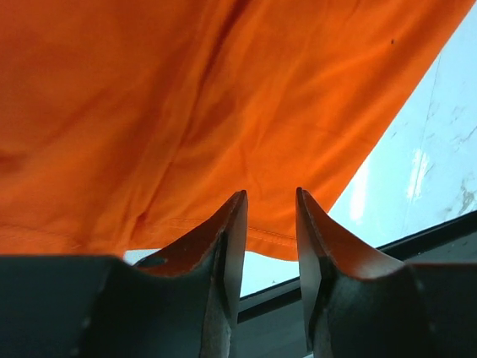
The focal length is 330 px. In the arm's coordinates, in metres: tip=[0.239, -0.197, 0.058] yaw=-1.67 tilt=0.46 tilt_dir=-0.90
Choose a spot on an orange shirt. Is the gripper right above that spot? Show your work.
Orange shirt: at (170, 83)
Going straight down, the gripper lands at: (241, 145)
Offset right in the picture ≈ -0.032 m
Offset up in the picture ≈ 0.042 m
Picture right, in the arm's axes = (cos(yaw), sin(yaw)) = (cos(-1.67), sin(-1.67)) = (-0.099, -0.995)
Picture up, in the arm's axes = (-sin(yaw), cos(yaw)) = (0.995, -0.099)
Move = offset right × picture right + offset up × picture up = -0.032 × (-0.099, -0.995) + 0.042 × (0.995, -0.099) = (0.045, 0.028) m
Target = tip + move = (0.239, -0.197) + (0.045, 0.028) = (0.284, -0.169) m
Distance to move = √(0.045² + 0.028²) = 0.053 m
Lined up (within 0.02 m)? 0.053 ≥ 0.02, so no
